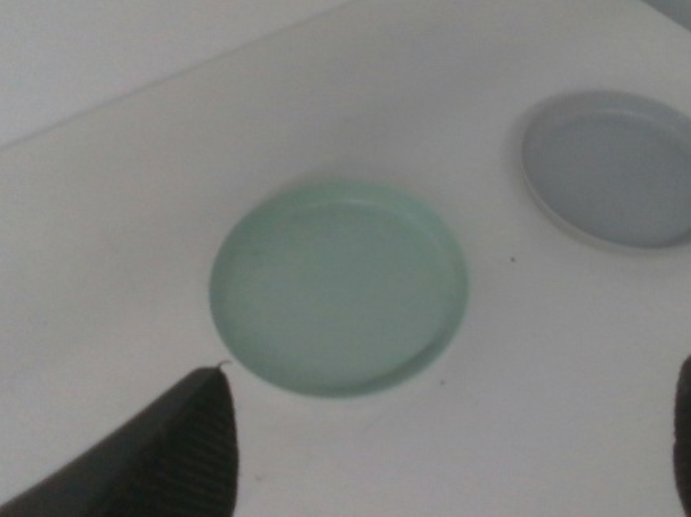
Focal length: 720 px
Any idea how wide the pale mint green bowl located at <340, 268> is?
About 19.2cm, judging by the image.

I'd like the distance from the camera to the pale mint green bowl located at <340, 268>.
Maybe 57.0cm.

